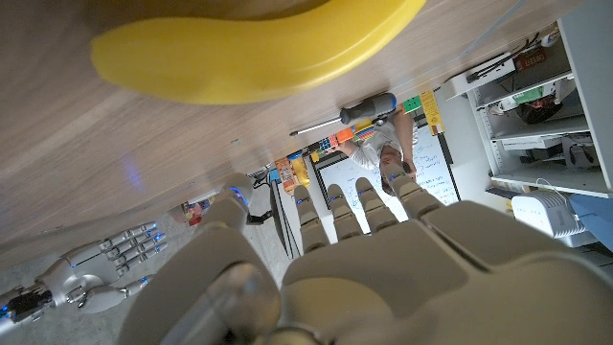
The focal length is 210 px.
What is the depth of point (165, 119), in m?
0.173
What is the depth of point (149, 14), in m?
0.088
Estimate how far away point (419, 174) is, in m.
2.055
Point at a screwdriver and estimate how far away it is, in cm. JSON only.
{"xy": [377, 104], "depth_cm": 39.4}
